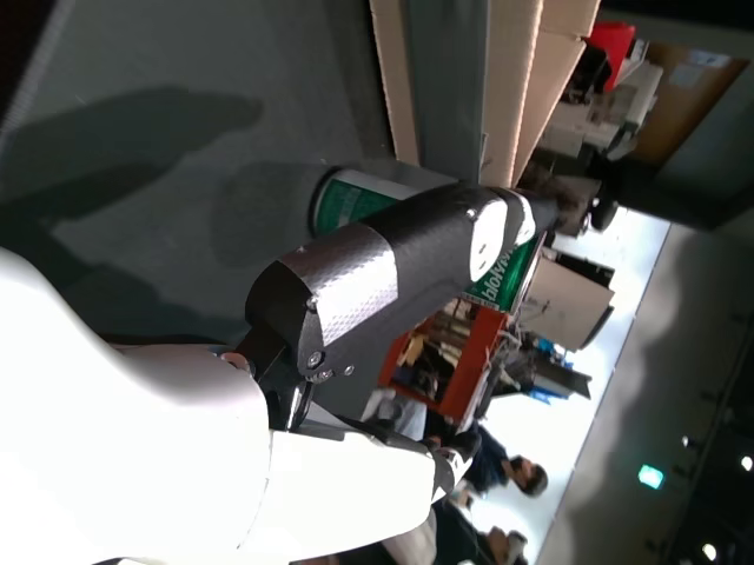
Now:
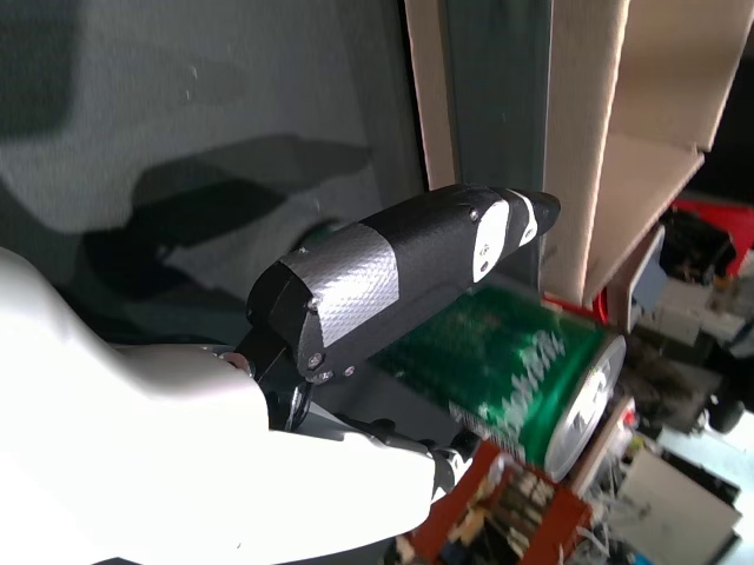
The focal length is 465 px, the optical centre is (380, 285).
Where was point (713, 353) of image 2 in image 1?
[593, 161]
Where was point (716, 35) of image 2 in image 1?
out of view
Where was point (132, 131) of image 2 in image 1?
[228, 162]
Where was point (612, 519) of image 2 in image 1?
[521, 318]
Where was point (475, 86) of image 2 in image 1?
[430, 53]
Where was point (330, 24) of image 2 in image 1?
[324, 28]
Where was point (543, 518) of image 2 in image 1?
[470, 330]
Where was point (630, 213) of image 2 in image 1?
[536, 107]
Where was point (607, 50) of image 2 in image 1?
[527, 40]
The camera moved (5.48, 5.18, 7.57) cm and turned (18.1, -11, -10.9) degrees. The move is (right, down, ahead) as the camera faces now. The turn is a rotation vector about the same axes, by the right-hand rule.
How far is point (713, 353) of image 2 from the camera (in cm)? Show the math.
In image 1: (593, 161)
Lens distortion: small
Without the rotation = (593, 161) rotated by (-18.1, 11, 10.9) degrees = (715, 360)
Parallax in y = 360 − 353 = 7 px, too small to triangulate
Depth ≈ 408.5 cm
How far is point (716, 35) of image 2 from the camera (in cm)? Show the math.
In image 1: out of view, so can't triangulate
Depth ≈ 28.0 cm
